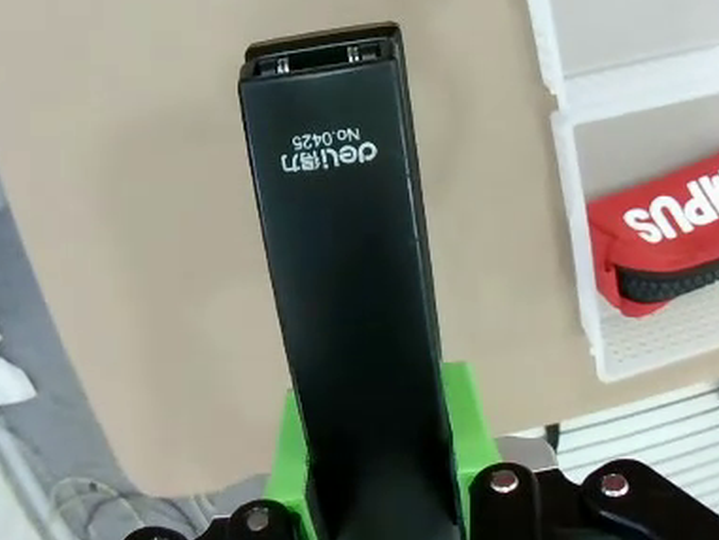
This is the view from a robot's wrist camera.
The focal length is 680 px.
which nearer the point at (299, 223) or the point at (425, 123):
The point at (299, 223).
the black stapler at pixel (350, 289) z distance from camera:
113 millimeters.
farther from lens, the point at (161, 361) or the point at (361, 446):
The point at (161, 361).
foreground pick, the point at (280, 223) vs the point at (451, 180):
The point at (280, 223).
direct distance the point at (431, 340)–the point at (161, 361):
501 millimeters.
the point at (361, 446)–the black stapler at pixel (350, 289) distance:
30 millimeters.
sensor-to-point at (431, 340) distance:
115 millimeters.
est. distance the point at (425, 123) to the point at (299, 223):
408 millimeters.
